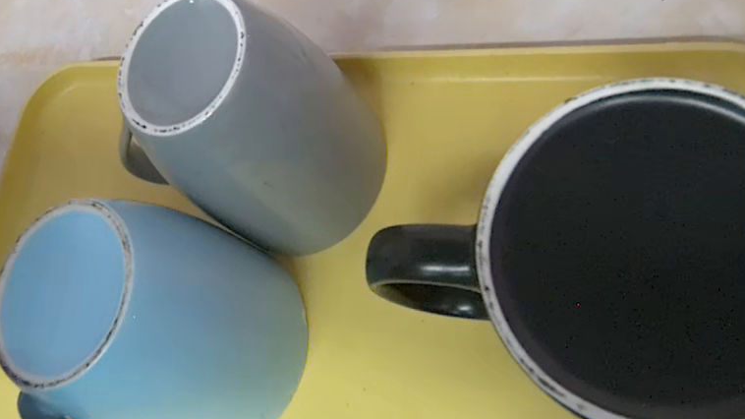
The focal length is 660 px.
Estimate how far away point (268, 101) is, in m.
0.222
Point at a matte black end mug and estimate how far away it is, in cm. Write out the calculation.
Pixel: (659, 263)
Endpoints: (553, 397), (737, 95)
Span in the image = √((737 - 553)² + (397 - 95)²) = 354 px
Physical span ≈ 8.0 cm
Distance from the camera = focal length × physical span / span in the image = 660 × 8.0 / 354 = 14.9 cm
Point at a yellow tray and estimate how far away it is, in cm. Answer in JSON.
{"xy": [418, 410], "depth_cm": 25.4}
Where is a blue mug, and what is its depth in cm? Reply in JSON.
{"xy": [148, 332], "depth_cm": 20.6}
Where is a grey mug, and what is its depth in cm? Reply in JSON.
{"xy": [254, 127], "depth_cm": 22.2}
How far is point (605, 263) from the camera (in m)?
0.158
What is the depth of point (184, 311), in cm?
21.6
